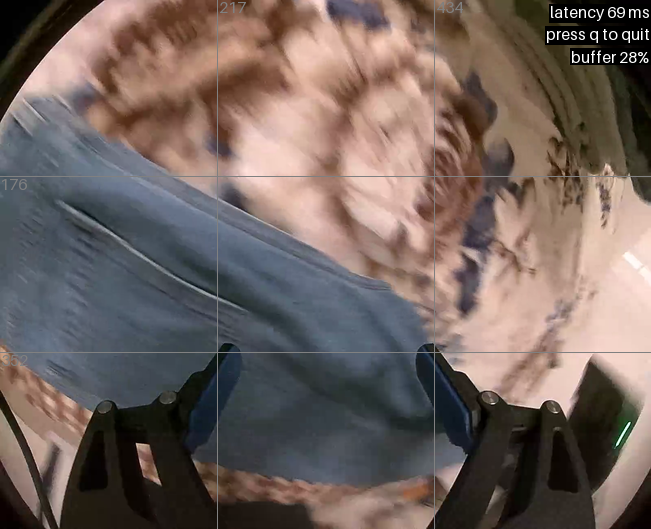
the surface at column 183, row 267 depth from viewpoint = 14 cm
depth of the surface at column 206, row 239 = 14 cm
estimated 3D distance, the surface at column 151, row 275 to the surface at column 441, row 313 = 26 cm
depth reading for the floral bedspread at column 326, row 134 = 14 cm
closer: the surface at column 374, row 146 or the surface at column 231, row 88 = the surface at column 231, row 88
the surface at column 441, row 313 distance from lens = 23 cm
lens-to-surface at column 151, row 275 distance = 14 cm
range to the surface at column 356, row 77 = 13 cm
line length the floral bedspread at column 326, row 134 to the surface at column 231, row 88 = 7 cm
